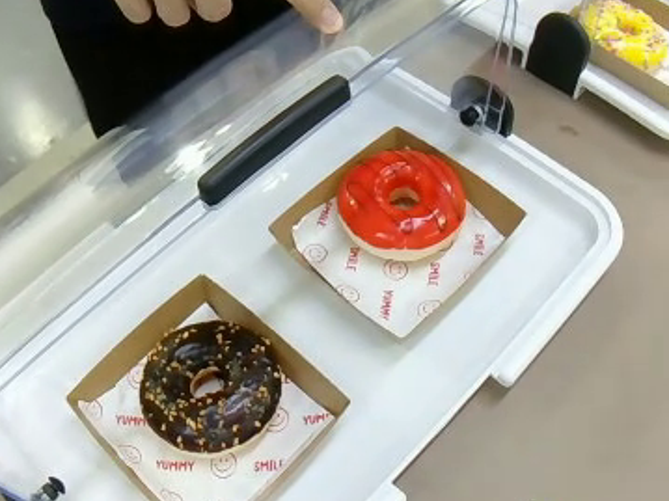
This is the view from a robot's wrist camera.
Question: closer to camera: the red-glazed donut seen at (401, 202) or the chocolate donut seen at (215, 421)?
Answer: Between the red-glazed donut seen at (401, 202) and the chocolate donut seen at (215, 421), the one more in the foreground is the chocolate donut.

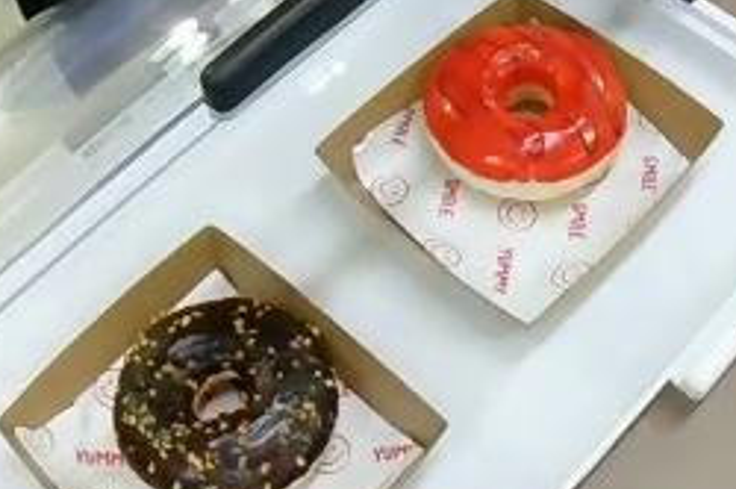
Question: closer to camera: the chocolate donut seen at (242, 349) or the red-glazed donut seen at (525, 104)?
Answer: Between the chocolate donut seen at (242, 349) and the red-glazed donut seen at (525, 104), the one more in the foreground is the chocolate donut.

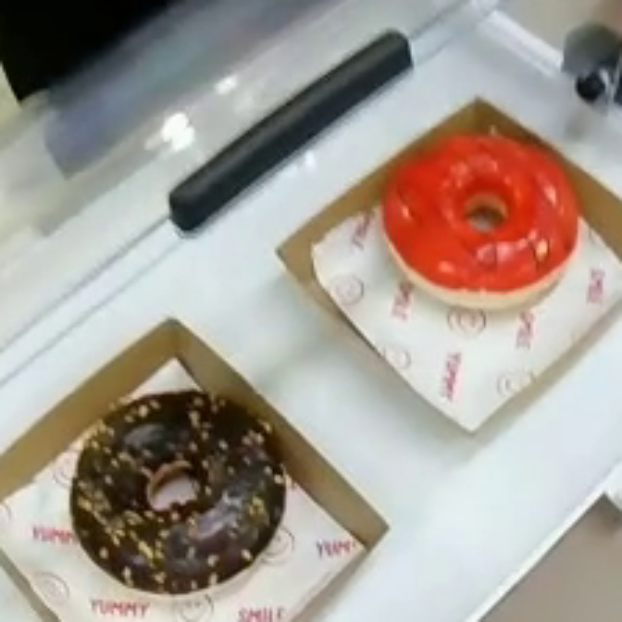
Question: closer to camera: the red-glazed donut seen at (481, 209) or the chocolate donut seen at (184, 545)?
Answer: Between the red-glazed donut seen at (481, 209) and the chocolate donut seen at (184, 545), the one more in the foreground is the chocolate donut.

